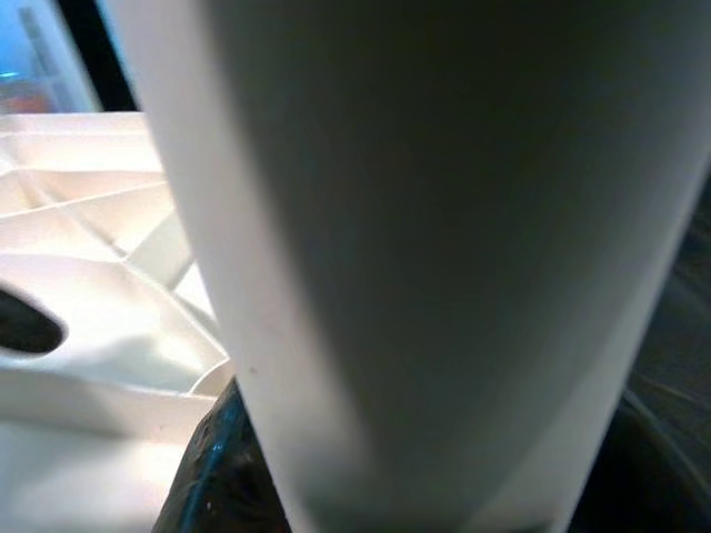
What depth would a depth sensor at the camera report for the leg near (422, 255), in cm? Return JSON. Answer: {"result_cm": 4.5}
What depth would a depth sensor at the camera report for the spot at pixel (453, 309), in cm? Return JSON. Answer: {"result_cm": 4.9}
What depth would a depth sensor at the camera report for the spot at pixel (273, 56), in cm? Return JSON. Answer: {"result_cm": 4.1}
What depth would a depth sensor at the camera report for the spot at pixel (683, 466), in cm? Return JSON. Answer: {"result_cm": 5.7}
